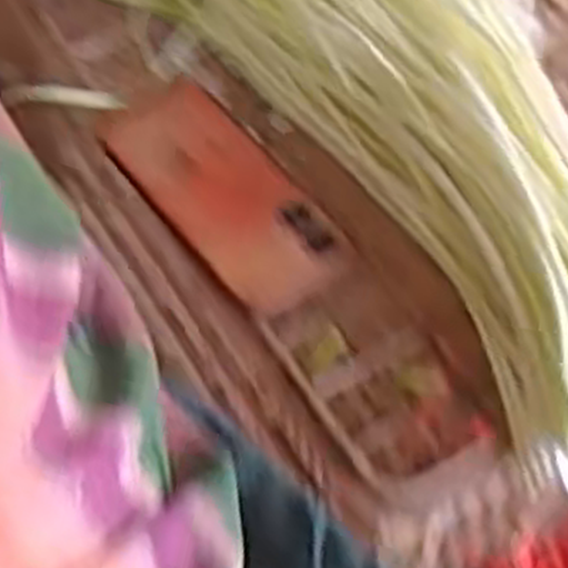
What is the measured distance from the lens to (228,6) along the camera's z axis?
2.172ft

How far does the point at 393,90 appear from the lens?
60.3 centimetres

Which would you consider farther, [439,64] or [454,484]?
[439,64]

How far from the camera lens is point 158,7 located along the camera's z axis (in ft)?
2.29

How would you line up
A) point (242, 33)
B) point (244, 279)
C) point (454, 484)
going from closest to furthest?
1. point (454, 484)
2. point (244, 279)
3. point (242, 33)

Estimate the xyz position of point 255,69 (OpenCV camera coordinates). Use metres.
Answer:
(-0.018, -0.133, 0.649)

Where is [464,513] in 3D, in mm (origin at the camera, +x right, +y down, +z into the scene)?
(94, 119, 546)

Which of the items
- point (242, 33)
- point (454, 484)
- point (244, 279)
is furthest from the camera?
point (242, 33)

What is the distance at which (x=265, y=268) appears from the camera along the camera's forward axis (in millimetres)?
580

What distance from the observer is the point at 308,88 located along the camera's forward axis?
63.0cm

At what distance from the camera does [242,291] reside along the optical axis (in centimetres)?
57.7

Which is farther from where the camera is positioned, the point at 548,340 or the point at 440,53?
the point at 440,53

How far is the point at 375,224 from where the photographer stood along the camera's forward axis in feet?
1.98

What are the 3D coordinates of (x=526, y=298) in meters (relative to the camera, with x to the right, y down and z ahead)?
(0.126, 0.007, 0.548)

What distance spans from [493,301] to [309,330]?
9.9cm

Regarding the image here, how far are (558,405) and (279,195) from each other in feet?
0.65

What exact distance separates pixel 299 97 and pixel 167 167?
3.55 inches

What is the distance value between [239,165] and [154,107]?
0.248 feet

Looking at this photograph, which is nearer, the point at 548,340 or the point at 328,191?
the point at 548,340

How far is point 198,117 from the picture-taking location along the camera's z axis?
0.65m

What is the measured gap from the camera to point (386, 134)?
23.90 inches

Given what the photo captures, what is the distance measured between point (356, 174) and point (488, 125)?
8.5cm

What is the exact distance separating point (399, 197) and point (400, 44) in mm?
88
